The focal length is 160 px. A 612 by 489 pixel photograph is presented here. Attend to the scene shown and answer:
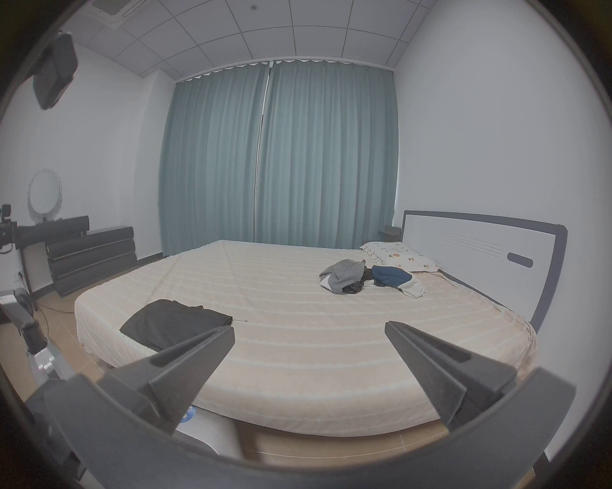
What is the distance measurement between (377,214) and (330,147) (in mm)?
971

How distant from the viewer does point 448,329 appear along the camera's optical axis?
0.443m

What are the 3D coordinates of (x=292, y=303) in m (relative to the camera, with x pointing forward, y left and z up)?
(0.633, 0.054, -0.230)

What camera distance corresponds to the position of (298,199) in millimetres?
1871

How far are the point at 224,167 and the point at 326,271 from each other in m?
1.839

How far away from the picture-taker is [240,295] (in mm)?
654

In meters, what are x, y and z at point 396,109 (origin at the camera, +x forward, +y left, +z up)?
(1.575, -1.161, 1.731)

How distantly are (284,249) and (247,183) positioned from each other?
3.219 ft

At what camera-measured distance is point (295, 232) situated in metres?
1.945

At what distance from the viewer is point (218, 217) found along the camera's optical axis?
194.8 cm

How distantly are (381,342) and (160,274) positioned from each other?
1074 millimetres

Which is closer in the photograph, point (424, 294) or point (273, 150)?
point (424, 294)

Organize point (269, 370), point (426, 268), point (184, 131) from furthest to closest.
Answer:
1. point (184, 131)
2. point (426, 268)
3. point (269, 370)

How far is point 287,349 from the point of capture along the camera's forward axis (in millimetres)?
405

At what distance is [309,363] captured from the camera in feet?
1.182

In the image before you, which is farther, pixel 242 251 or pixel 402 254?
pixel 242 251

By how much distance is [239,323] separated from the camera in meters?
0.482

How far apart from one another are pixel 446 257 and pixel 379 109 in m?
1.891

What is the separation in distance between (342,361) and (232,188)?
205.3cm

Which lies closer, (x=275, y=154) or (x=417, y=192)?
(x=417, y=192)

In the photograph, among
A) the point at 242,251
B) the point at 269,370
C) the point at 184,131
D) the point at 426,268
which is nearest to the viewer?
the point at 269,370

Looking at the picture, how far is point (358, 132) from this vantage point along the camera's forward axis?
66.24 inches

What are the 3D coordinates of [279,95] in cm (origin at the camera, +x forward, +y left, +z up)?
(160.8, 33.4, 186.7)
